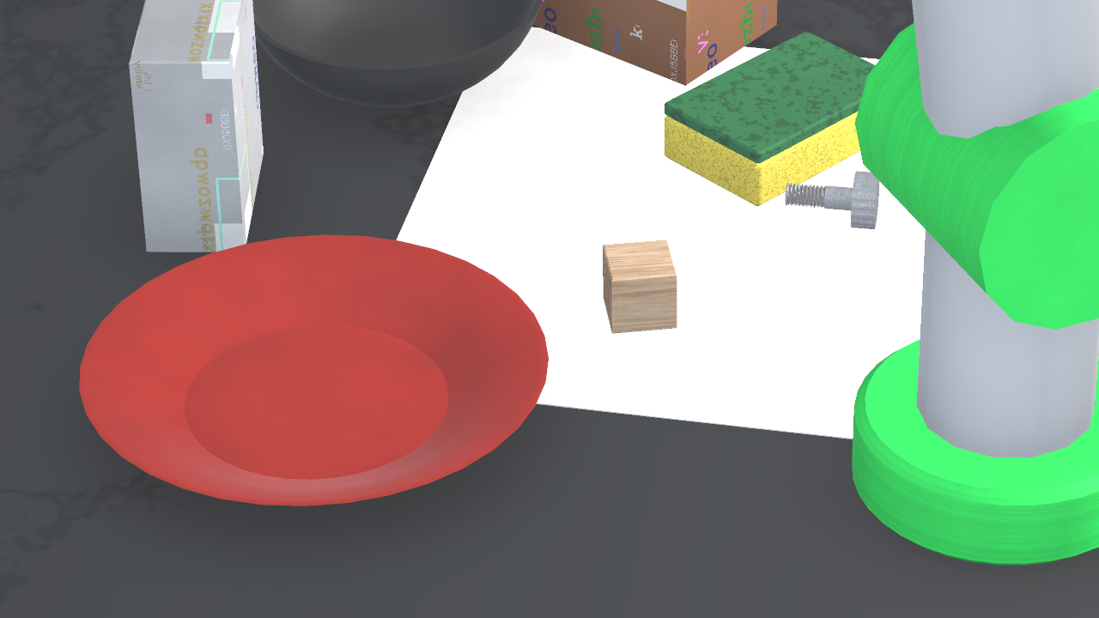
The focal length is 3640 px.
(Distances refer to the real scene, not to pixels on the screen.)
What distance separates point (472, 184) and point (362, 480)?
226 mm

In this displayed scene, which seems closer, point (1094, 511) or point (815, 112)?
point (1094, 511)

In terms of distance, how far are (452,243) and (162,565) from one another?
23.9 centimetres

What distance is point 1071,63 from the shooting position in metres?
1.25

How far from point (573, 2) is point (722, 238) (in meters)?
0.18

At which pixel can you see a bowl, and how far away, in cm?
(391, 45), 166.4 cm

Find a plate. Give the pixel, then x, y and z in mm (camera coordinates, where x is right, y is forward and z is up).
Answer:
[313, 370], at (-94, 1453, -25)

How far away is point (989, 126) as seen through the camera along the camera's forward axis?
49.81 inches

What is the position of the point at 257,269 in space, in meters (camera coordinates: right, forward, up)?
(-0.120, 1.490, 0.016)

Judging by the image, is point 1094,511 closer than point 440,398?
Yes

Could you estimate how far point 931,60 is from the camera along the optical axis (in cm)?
126.5

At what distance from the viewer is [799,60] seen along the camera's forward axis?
1.60 meters

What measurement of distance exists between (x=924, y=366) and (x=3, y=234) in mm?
421

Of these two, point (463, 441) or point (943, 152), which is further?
point (463, 441)

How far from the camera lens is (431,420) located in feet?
4.67

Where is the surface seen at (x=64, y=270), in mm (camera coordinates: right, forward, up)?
(-203, 1523, 16)

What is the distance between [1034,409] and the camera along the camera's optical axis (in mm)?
1334

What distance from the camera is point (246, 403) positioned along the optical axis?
1.44 m

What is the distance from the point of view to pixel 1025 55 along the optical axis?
1245 millimetres
